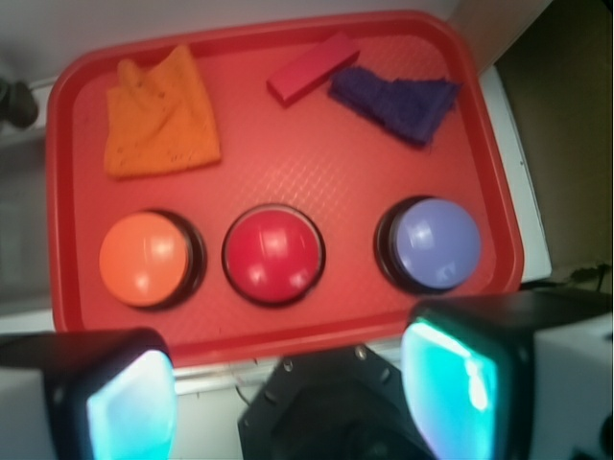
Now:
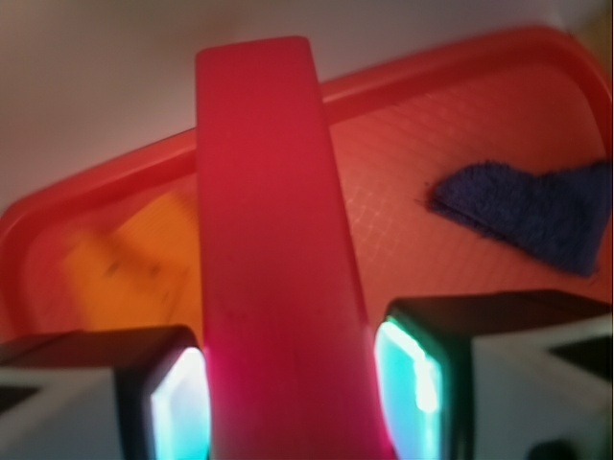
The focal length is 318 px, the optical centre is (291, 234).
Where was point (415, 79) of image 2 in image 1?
[330, 25]
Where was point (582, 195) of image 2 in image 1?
[421, 96]
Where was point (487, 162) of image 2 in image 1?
[360, 67]
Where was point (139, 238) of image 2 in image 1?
[159, 76]
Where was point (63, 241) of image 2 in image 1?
[112, 81]
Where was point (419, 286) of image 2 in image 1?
[315, 135]
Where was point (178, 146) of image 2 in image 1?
[195, 37]
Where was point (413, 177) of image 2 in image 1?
[322, 77]
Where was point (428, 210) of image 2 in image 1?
[327, 97]
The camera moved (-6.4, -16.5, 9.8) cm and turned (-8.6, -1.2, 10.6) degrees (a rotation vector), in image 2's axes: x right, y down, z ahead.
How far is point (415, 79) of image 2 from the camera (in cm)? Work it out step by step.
Match in image 1: (330, 25)
Lens distortion: too large to triangulate
Depth by eye: about 16.4 cm
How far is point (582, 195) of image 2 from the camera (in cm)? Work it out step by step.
Match in image 1: (421, 96)
Lens distortion: too large to triangulate
Depth by eye: about 15.9 cm
